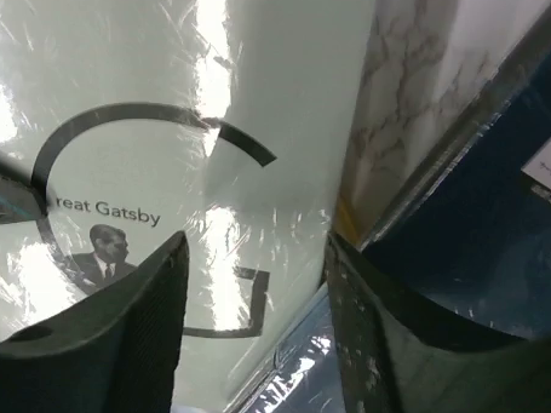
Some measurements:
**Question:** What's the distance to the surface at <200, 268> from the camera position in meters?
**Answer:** 0.191 metres

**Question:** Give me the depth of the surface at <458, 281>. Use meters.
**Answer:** 0.135 metres

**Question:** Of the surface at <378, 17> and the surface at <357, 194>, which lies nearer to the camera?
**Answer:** the surface at <378, 17>

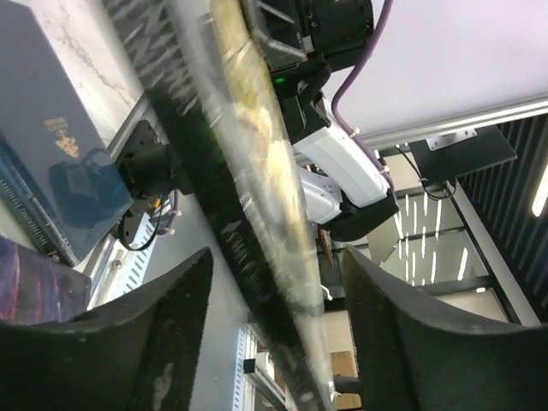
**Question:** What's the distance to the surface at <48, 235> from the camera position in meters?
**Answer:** 0.258 metres

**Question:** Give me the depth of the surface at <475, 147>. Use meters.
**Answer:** 0.847 metres

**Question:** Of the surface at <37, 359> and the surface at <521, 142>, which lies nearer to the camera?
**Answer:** the surface at <37, 359>

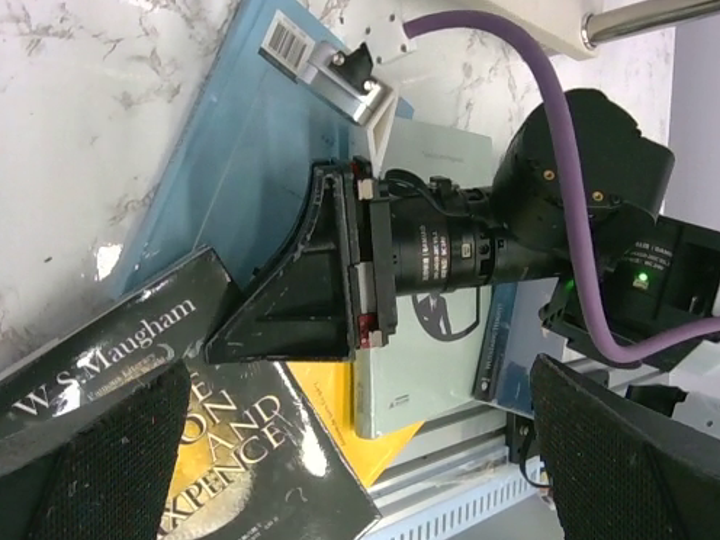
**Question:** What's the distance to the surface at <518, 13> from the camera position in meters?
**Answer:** 0.433 metres

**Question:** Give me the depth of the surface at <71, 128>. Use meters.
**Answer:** 0.295 metres

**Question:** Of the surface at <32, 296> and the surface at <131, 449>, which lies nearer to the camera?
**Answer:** the surface at <131, 449>

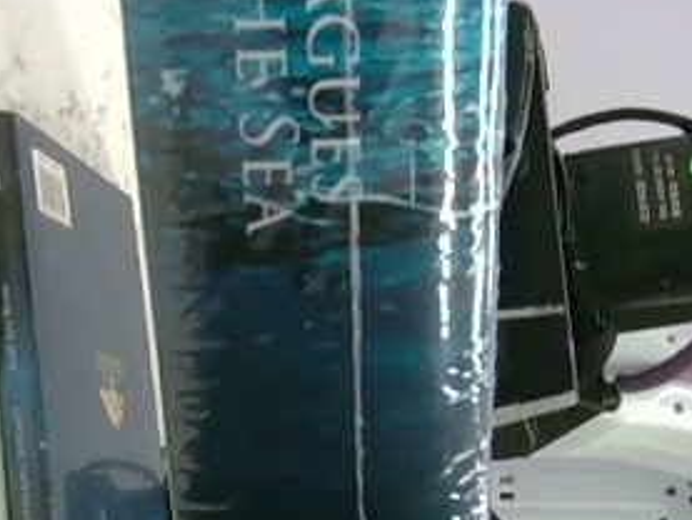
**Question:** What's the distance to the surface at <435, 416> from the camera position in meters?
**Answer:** 0.076 metres

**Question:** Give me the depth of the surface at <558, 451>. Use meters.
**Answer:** 0.413 metres

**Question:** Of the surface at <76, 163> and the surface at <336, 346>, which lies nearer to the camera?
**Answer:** the surface at <336, 346>

